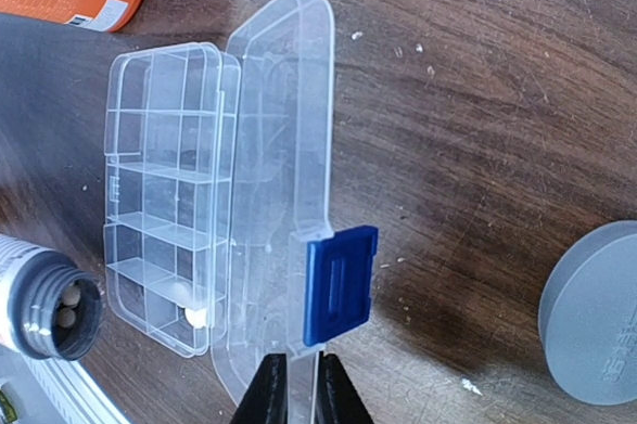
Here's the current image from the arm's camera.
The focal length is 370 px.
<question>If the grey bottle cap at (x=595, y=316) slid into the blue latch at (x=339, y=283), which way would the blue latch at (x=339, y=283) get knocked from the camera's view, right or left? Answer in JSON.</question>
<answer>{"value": "left"}</answer>
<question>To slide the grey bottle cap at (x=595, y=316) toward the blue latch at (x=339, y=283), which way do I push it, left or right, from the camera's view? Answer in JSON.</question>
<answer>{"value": "left"}</answer>
